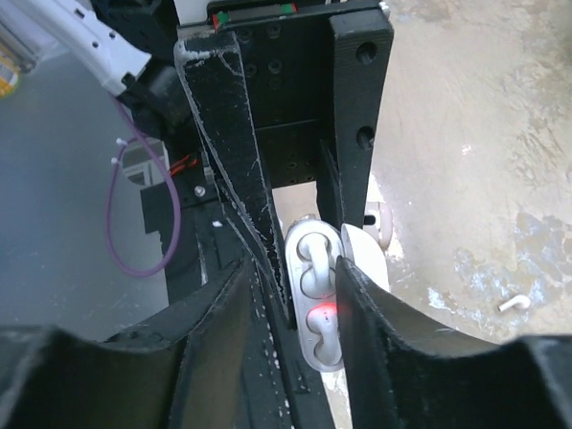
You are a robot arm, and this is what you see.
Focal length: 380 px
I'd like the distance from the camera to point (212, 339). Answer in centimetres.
8 centimetres
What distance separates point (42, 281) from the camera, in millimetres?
488 millimetres
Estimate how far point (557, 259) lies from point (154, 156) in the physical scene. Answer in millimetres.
490 millimetres
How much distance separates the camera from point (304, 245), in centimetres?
15 centimetres
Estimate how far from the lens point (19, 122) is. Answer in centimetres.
60 centimetres
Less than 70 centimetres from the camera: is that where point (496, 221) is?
Yes
